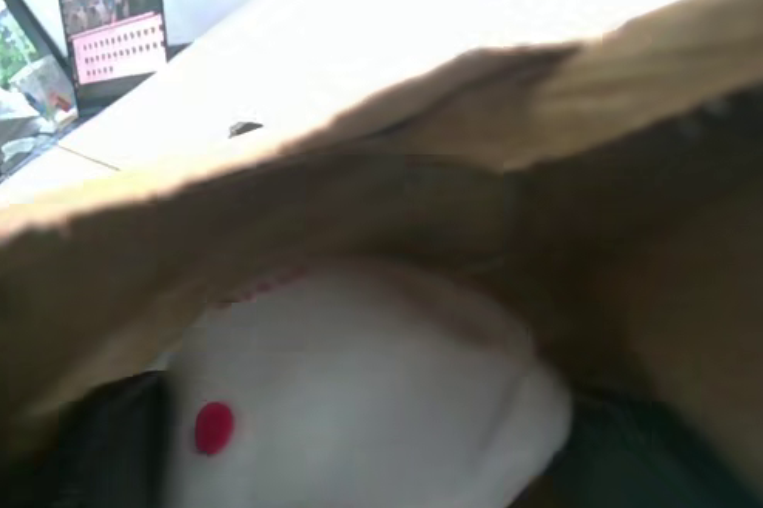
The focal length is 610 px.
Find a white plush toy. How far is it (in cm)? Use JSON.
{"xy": [365, 408], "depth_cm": 8.3}
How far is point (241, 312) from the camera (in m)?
0.095
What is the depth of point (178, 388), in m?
0.092
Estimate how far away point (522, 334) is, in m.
0.091
